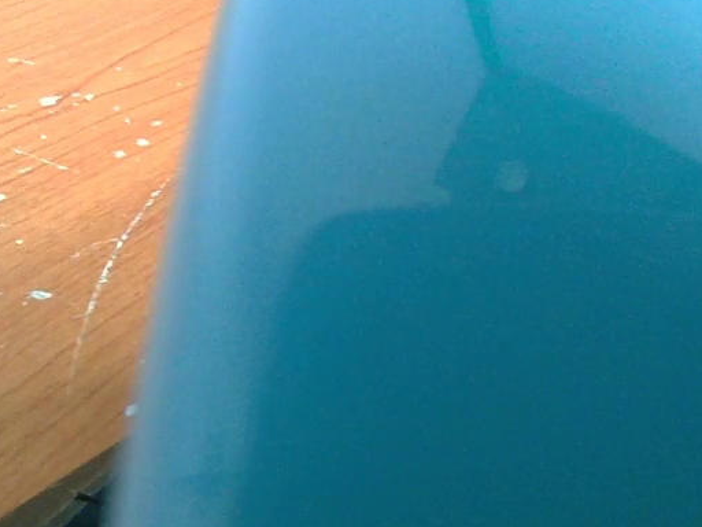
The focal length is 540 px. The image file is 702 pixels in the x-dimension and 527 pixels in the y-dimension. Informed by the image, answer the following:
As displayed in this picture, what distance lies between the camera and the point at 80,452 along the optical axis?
180 millimetres

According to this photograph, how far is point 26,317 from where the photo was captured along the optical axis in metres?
0.195

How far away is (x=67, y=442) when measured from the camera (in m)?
0.180

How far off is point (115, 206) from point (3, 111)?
65 mm

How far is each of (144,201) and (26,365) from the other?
82 millimetres

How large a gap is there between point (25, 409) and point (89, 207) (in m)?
0.084

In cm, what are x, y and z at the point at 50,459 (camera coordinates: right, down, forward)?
(-9.9, 6.4, 17.6)

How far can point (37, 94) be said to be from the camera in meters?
0.242

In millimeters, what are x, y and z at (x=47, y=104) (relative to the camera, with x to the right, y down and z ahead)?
(-136, -71, 241)

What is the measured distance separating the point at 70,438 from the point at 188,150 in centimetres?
13.3

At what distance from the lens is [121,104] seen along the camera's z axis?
0.254m

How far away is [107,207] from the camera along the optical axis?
226 mm

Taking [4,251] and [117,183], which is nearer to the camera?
[4,251]

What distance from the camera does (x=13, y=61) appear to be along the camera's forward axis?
246mm

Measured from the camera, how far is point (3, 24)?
0.254 metres

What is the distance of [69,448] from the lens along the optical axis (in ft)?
0.588

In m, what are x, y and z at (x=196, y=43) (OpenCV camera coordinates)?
(-0.083, -0.119, 0.291)

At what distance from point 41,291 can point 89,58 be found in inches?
4.98
